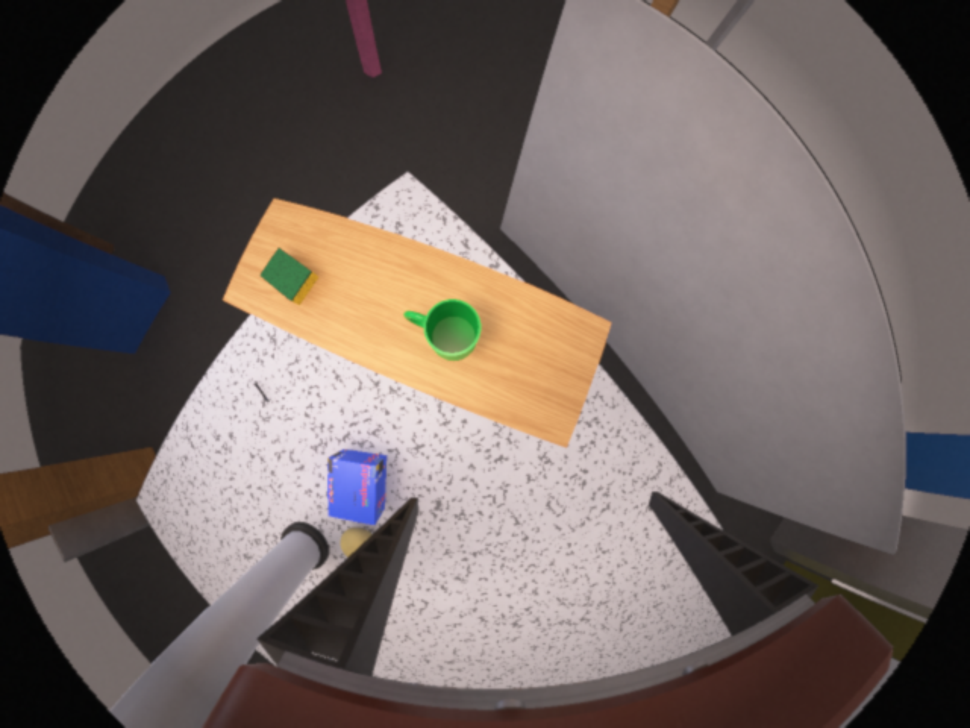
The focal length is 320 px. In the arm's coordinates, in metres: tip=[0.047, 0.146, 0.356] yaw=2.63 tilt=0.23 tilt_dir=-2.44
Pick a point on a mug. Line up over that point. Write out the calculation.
Mug: pixel (449, 328)
Where the gripper would land: (480, 415)
Offset right in the image ~ -0.051 m
Offset up in the image ~ 0.129 m
Image right, in the arm's axes = (cos(yaw), sin(yaw)) = (cos(2.63), sin(2.63)) = (-0.872, 0.490)
Image up, in the arm's axes = (-sin(yaw), cos(yaw)) = (-0.490, -0.872)
Move = offset right * image right + offset up * image up = -0.051 * (-0.872, 0.490) + 0.129 * (-0.490, -0.872) = (-0.019, -0.137) m
Goal = tip + move = (0.047, 0.146) + (-0.019, -0.137) = (0.028, 0.009) m
Distance to move = sqrt((-0.019)**2 + (-0.137)**2) = 0.138 m
Lined up to begin with (within 0.02 m)? 0.138 >= 0.02, so no
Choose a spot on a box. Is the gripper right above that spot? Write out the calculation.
Box: pixel (356, 486)
Where the gripper would land: (480, 415)
Offset right in the image ~ -0.171 m
Offset up in the image ~ -0.096 m
Image right, in the arm's axes = (cos(yaw), sin(yaw)) = (cos(2.63), sin(2.63)) = (-0.872, 0.490)
Image up, in the arm's axes = (-sin(yaw), cos(yaw)) = (-0.490, -0.872)
Move = offset right * image right + offset up * image up = -0.171 * (-0.872, 0.490) + (-0.096) * (-0.490, -0.872) = (0.196, 0.000) m
Goal = tip + move = (0.047, 0.146) + (0.196, 0.000) = (0.243, 0.146) m
Distance to move = sqrt(0.196**2 + 0.000**2) = 0.196 m
Lined up (within 0.02 m)? 0.196 >= 0.02, so no
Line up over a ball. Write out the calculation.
Ball: pixel (353, 539)
Where the gripper would land: (480, 415)
Offset right in the image ~ -0.189 m
Offset up in the image ~ -0.190 m
Image right, in the arm's axes = (cos(yaw), sin(yaw)) = (cos(2.63), sin(2.63)) = (-0.872, 0.490)
Image up, in the arm's axes = (-sin(yaw), cos(yaw)) = (-0.490, -0.872)
Move = offset right * image right + offset up * image up = -0.189 * (-0.872, 0.490) + (-0.190) * (-0.490, -0.872) = (0.258, 0.073) m
Goal = tip + move = (0.047, 0.146) + (0.258, 0.073) = (0.305, 0.219) m
Distance to move = sqrt(0.258**2 + 0.073**2) = 0.268 m
Lined up to begin with (within 0.02 m)? 0.268 >= 0.02, so no
